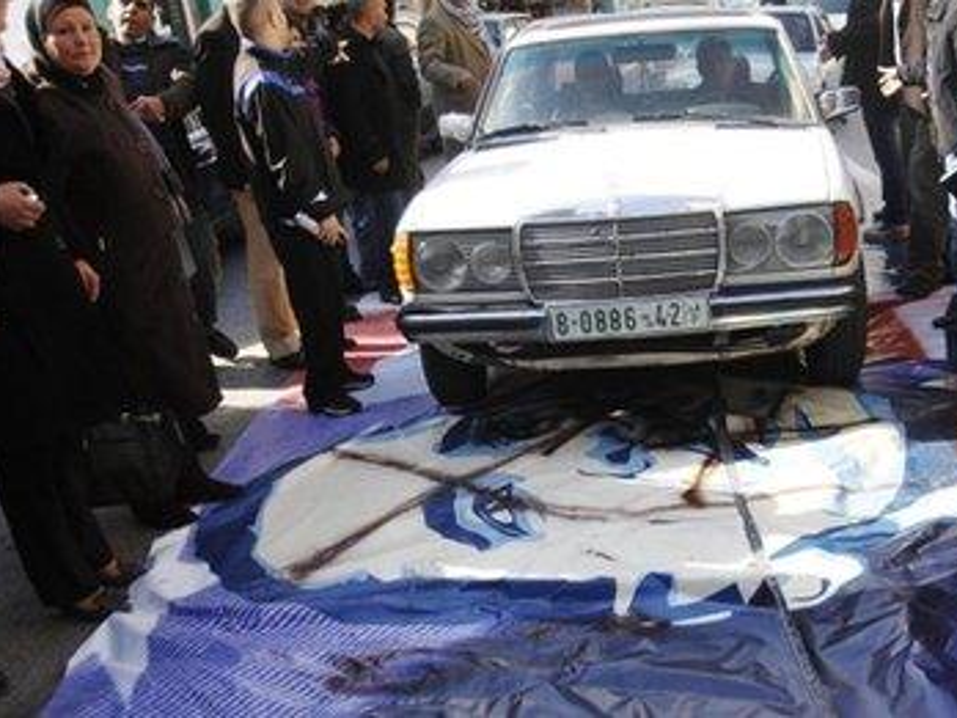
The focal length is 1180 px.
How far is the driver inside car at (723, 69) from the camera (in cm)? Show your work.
Edges: (720, 36), (720, 102)
Real span ≈ 30.1 cm
Span in pixels = 102 - 36 = 66 px
Distance = focal length × real span / span in pixels = 1180 × 30.1 / 66 = 538.2 cm
